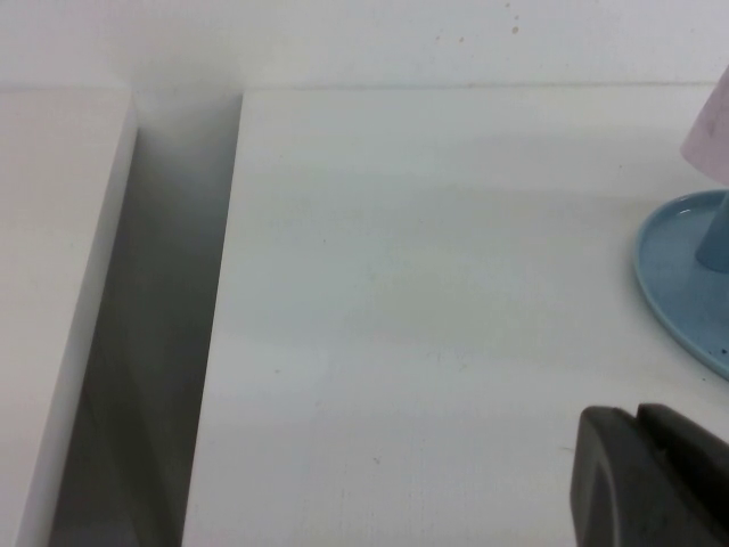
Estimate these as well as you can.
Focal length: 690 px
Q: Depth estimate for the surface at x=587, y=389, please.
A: About 32.6 centimeters.
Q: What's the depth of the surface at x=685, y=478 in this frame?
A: About 8.9 centimeters.
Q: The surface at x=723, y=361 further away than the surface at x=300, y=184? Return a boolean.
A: False
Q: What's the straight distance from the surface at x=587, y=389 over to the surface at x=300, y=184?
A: About 22.5 centimeters.
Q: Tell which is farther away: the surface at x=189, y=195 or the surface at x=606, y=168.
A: The surface at x=189, y=195.
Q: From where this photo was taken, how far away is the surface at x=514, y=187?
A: About 45.5 centimeters.
